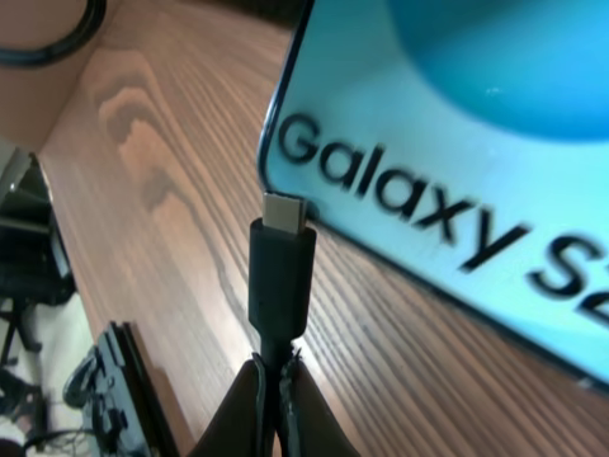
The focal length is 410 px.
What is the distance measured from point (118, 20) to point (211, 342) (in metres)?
0.466

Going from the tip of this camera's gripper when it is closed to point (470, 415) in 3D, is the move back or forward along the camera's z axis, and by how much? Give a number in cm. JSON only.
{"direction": "forward", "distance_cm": 10.7}

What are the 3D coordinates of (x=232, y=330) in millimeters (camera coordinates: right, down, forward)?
(-53, 75, 300)

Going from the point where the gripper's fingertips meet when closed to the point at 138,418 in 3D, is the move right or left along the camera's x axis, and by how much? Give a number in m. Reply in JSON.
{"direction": "left", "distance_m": 0.118}

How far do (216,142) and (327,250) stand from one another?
15.6 centimetres

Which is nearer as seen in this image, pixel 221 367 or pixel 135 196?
pixel 221 367

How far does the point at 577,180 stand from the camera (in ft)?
0.165

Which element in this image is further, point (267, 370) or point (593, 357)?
point (267, 370)

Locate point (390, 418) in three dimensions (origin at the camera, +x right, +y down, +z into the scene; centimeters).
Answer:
(4.5, 10.1, 22.3)

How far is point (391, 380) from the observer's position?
0.744 ft

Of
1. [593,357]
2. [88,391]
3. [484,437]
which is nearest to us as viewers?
[593,357]

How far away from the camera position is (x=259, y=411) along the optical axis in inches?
2.75

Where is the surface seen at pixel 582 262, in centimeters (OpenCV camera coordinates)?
(3.3, 0.4, 5.1)

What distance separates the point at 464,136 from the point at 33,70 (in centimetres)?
66.1

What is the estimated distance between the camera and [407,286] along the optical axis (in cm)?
23.3

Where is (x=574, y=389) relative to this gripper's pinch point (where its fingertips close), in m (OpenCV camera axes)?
(0.122, 0.034, 0.088)

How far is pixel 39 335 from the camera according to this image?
207.1 cm

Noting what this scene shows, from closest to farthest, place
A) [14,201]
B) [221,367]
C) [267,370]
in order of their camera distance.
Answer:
1. [267,370]
2. [221,367]
3. [14,201]

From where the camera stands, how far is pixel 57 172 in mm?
547

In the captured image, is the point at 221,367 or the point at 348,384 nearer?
the point at 348,384

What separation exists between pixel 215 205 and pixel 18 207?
6.899ft

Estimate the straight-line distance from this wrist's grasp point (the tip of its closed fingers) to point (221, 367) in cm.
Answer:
22.2

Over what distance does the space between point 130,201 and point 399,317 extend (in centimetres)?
31.1

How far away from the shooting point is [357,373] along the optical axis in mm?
239

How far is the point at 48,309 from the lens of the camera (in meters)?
2.072

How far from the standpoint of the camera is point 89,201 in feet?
1.553
